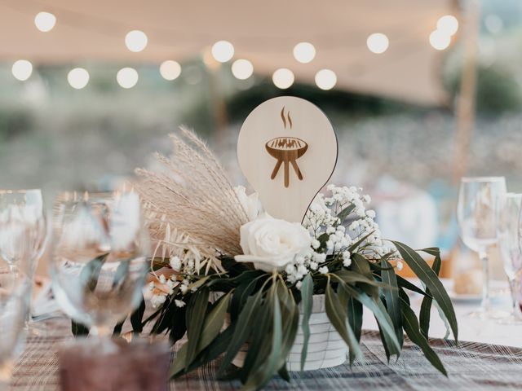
> What distance separates the white ribbed vase from the camera? Answer in a sentence.
From the viewpoint of this photo, the white ribbed vase is 1076 millimeters away.
> With the gripper opened to 50 millimeters, will the dried pampas frond at (192, 204) fit between the fingers? (Y/N)
N
> Can you tell whether the laser-cut wood plaque is broader than 200 millimeters? (Y/N)
N
> Do you know how wide the stemmed glass at (99, 258) is? Answer in a sentence.
The real width of the stemmed glass at (99, 258) is roughly 89 millimeters.
